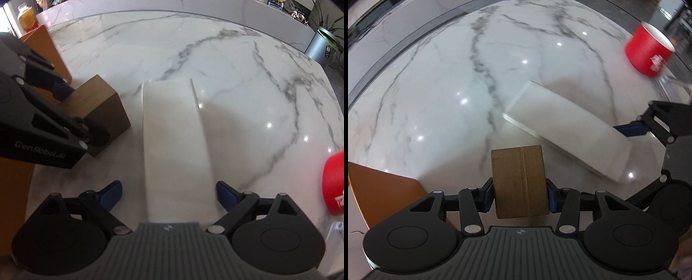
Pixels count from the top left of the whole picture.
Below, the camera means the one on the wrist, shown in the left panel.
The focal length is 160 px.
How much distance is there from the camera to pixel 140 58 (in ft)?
0.767

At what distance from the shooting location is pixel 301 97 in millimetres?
210

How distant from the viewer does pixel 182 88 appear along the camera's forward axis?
17.0cm

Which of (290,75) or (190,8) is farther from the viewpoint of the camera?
(190,8)

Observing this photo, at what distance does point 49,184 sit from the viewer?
0.506 ft

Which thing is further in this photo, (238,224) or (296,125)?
(296,125)

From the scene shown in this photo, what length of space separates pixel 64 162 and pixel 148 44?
253 mm

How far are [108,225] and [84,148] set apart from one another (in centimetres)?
6.3

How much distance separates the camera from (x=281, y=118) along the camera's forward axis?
0.190 meters

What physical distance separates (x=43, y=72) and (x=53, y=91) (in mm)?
23

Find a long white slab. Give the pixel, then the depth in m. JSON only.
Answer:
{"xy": [174, 137], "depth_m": 0.138}

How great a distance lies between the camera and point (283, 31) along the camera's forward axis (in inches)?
36.97

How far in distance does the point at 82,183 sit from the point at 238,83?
245mm

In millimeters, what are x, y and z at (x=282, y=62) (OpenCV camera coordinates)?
(241, -175, 247)

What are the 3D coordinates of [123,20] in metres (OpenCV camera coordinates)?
(-0.117, -0.318, 0.309)

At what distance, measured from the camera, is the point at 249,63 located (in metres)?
0.234

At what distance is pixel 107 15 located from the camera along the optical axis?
1.100ft

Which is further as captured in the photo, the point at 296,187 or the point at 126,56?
the point at 126,56
